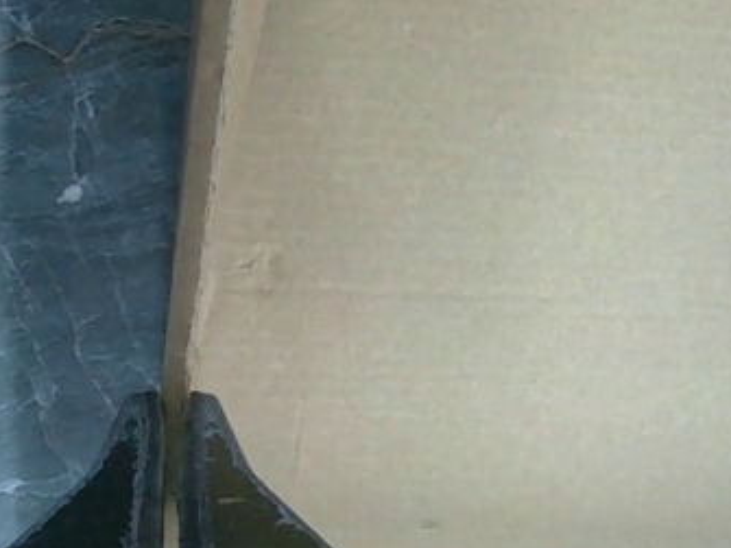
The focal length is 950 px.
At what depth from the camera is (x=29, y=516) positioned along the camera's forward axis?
0.635 feet

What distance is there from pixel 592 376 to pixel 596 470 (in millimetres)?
26

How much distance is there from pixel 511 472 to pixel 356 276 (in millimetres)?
67

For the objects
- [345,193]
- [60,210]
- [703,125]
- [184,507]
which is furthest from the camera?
[703,125]

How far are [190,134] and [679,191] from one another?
11.1 cm

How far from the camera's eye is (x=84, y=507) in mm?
94

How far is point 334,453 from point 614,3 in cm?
11.3

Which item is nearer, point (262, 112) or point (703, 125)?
point (262, 112)

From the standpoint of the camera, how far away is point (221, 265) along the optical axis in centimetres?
19.6

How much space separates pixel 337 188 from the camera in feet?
0.65

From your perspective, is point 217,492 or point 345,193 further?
point 345,193

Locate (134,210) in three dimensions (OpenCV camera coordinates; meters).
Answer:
(-0.047, -0.013, 0.185)

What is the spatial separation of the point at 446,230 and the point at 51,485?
10.2 centimetres

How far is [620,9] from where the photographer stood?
0.681ft

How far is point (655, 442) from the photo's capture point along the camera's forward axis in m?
0.25

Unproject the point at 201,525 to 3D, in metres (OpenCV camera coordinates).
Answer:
(-0.016, 0.024, 0.089)

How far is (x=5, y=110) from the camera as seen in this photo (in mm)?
168

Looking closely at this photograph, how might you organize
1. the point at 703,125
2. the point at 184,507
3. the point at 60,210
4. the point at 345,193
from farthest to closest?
the point at 703,125
the point at 345,193
the point at 60,210
the point at 184,507

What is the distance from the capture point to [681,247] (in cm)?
23.1

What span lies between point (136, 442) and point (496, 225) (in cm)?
11.9

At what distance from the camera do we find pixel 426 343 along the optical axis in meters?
0.22

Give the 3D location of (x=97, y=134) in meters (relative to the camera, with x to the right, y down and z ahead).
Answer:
(-0.052, -0.027, 0.177)

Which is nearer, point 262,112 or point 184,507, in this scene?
point 184,507
